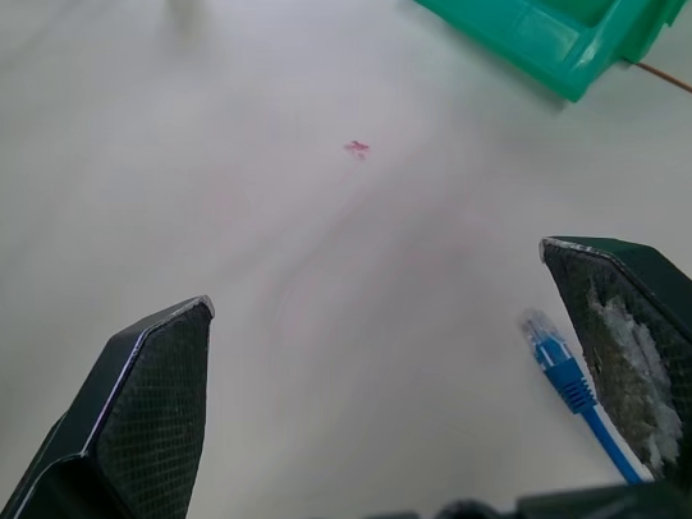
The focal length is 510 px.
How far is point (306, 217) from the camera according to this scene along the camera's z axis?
0.729ft

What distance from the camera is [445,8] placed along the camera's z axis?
25.3 cm

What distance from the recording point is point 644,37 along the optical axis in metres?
0.229

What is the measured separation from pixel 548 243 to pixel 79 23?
0.302m

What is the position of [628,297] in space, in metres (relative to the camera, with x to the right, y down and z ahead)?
(0.040, 0.005, 0.072)

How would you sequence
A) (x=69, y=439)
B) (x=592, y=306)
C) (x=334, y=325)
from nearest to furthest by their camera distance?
1. (x=69, y=439)
2. (x=592, y=306)
3. (x=334, y=325)

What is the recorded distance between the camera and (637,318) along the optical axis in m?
0.070

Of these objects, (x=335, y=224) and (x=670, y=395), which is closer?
(x=670, y=395)

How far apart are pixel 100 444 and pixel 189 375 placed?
28mm

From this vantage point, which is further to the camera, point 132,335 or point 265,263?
point 265,263

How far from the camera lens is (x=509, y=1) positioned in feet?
0.764

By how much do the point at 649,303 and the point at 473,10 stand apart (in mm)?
218

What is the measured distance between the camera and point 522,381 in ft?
0.608

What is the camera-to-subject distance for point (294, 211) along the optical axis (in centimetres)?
22.4

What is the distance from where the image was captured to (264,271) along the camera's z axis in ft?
0.691

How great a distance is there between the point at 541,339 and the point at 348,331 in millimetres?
73

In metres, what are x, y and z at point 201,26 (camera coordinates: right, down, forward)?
(-0.081, -0.131, 0.280)

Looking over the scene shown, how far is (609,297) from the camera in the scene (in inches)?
3.06

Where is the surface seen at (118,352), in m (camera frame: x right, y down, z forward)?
(-0.033, 0.014, 0.072)

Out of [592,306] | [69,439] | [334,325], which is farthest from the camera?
[334,325]

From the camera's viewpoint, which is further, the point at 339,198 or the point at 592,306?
the point at 339,198

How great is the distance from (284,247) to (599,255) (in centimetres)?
15.1

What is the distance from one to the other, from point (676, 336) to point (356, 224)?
0.164 m
